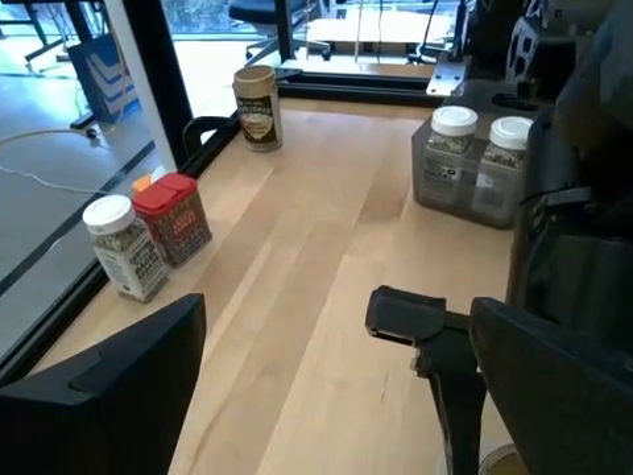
The white-lidded jar at (121,242) is to the right of the end effector, true? -> No.
The white-lidded jar at (121,242) — how far ahead of the fingertips along the approach axis in mm? Just the number. -> 274
